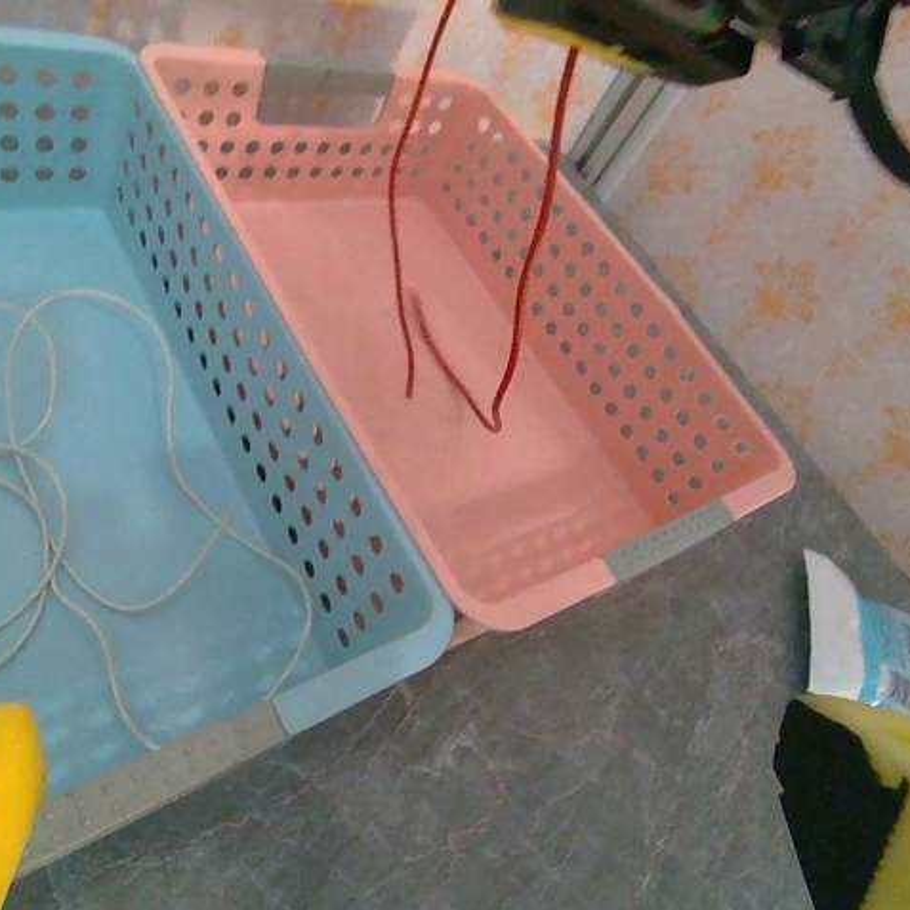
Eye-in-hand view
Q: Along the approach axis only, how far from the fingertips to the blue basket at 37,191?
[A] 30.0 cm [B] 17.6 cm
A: [A]
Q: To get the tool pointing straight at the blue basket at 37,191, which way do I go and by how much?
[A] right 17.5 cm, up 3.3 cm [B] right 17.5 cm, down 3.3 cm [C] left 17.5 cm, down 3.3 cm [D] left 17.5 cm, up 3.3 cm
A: [D]
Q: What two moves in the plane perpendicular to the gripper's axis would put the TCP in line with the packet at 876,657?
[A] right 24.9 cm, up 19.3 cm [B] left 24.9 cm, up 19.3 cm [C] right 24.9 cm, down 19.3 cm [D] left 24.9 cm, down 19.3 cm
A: [C]
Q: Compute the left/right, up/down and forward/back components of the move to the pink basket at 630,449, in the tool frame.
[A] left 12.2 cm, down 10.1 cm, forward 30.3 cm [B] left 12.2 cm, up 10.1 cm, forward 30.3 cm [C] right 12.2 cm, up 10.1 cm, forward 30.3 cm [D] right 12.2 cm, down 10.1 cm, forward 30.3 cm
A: [D]
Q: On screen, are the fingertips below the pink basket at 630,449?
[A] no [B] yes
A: [B]
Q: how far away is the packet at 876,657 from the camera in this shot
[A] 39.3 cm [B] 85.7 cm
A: [A]
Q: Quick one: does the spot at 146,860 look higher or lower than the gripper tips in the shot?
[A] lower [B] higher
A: [A]
